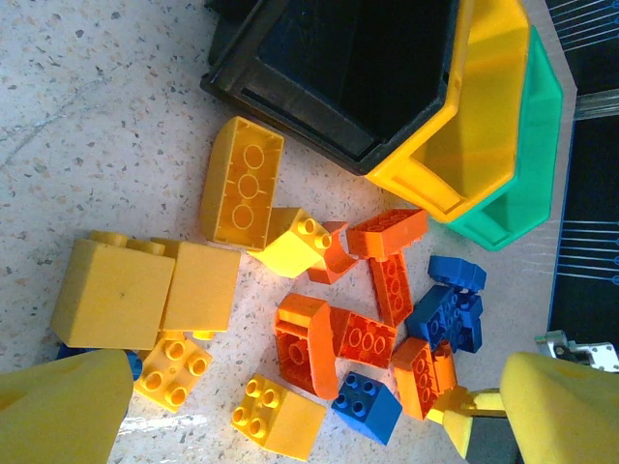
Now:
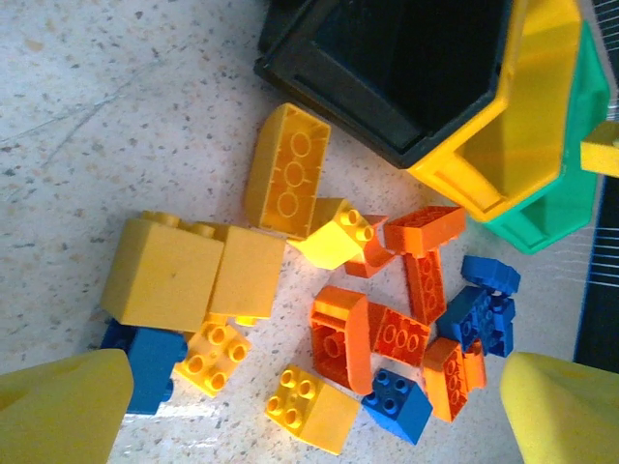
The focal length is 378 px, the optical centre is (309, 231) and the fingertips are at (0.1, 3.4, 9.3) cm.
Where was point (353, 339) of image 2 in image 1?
[316, 346]
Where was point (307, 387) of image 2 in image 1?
[271, 396]
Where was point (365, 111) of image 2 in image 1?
[317, 122]
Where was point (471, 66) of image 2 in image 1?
[420, 74]
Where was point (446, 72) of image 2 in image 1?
[398, 81]
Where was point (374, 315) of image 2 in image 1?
[338, 321]
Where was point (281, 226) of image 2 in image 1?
[237, 238]
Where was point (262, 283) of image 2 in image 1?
[218, 297]
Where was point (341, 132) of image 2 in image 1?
[296, 142]
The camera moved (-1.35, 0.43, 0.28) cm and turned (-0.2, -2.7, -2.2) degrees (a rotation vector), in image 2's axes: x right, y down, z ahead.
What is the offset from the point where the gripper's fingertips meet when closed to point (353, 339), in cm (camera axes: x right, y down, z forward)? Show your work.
In image 1: (316, 346)
Lens distortion: small
Corrected for the turn = (316, 346) rotated by (0.2, 2.7, 2.2) degrees = (329, 345)
Disparity in x = 329 - 353 = -24 px
Pixels from centre = 329 - 309 = 20 px
Depth = (focal length * move right - pixels from centre * move ahead) / disparity = (378 * (-1.35) - 20 * 0.28) / (-24) = (-510.3 - 5.6) / (-24) = -515.9 / (-24) = 21.5 cm
Right of the camera = (x - centre x) * depth / focal length = (353 - 309) * 21.5 / 378 = 2.5 cm
Down from the camera = (y - centre y) * depth / focal length = (339 - 231) * 21.5 / 378 = 6.1 cm
Offset = (right, down, depth) - fingertips = (2.5, 6.1, 21.5) - (0.1, 3.4, 9.3) = (2.4, 2.7, 12.2) cm
Between the fingers? no
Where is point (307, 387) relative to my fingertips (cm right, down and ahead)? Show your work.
In image 1: (271, 396)
Lens distortion: small
Corrected for the turn = (271, 396) rotated by (0.2, 2.7, 2.2) degrees = (283, 393)
Disparity in x = 283 - 307 = -24 px
Pixels from centre = 283 - 309 = -26 px
Depth = (focal length * move right - pixels from centre * move ahead) / disparity = (378 * (-1.35) - (-26) * 0.28) / (-24) = (-510.3 - (-7.28)) / (-24) = -503.02 / (-24) = 21.0 cm
Right of the camera = (x - centre x) * depth / focal length = (307 - 309) * 21.0 / 378 = -0.1 cm
Down from the camera = (y - centre y) * depth / focal length = (387 - 231) * 21.0 / 378 = 8.7 cm
Offset = (right, down, depth) - fingertips = (-0.1, 8.7, 21.0) - (0.1, 3.4, 9.3) = (-0.2, 5.3, 11.7) cm
Between the fingers? no
